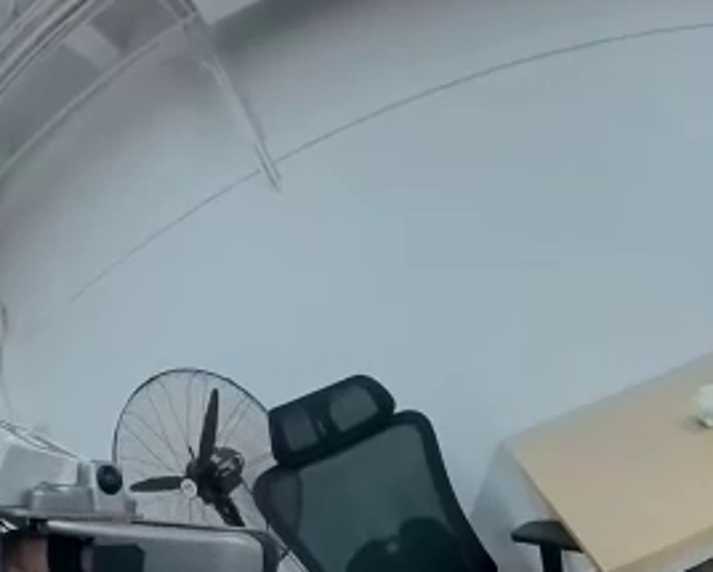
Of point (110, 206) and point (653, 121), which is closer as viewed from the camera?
point (653, 121)

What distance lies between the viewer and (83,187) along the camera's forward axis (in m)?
2.005

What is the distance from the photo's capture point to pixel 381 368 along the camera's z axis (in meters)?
1.484

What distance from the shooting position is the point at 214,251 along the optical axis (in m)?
1.742

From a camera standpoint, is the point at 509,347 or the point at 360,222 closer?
the point at 509,347

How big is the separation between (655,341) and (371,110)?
1.455m

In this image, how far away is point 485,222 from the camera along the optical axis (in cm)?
151.7

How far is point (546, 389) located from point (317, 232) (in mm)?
1067

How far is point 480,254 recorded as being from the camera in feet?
4.906

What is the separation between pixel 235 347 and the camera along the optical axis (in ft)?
5.363

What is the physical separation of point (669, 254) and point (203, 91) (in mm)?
2140

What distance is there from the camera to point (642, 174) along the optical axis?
4.705 ft

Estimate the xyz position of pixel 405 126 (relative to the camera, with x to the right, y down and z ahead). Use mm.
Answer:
(188, -653, 1672)

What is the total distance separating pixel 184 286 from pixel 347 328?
757mm

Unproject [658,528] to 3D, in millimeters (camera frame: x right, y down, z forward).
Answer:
(421, 308, 390)

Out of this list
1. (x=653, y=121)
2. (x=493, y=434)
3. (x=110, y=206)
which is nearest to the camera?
(x=493, y=434)

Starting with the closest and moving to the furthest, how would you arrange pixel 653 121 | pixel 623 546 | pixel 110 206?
pixel 623 546 → pixel 653 121 → pixel 110 206

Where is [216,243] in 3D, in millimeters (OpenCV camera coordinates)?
(-590, -195, 1748)

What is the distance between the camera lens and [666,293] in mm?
1313

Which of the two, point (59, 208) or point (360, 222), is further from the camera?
point (59, 208)

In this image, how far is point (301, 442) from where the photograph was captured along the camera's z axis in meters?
0.952

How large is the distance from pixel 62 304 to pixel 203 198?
0.952 m

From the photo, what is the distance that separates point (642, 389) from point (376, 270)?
106.5 cm
